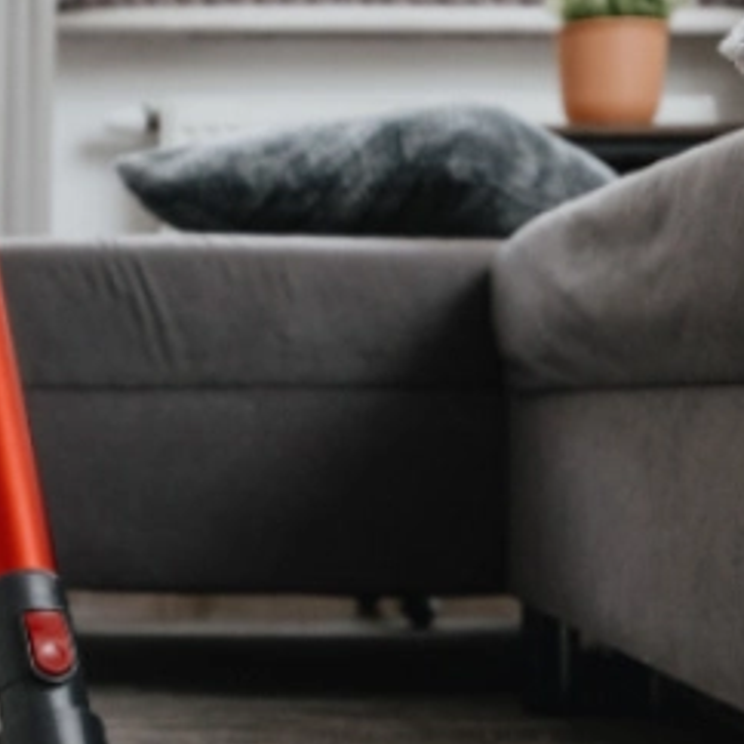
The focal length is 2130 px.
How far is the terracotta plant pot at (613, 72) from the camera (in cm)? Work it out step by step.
Edge pixels: (612, 16), (612, 129)
Real span ~ 14.9 cm
Span in pixels = 129 - 16 = 113 px
Distance = focal length * real span / span in pixels = 2130 * 14.9 / 113 = 280.9 cm
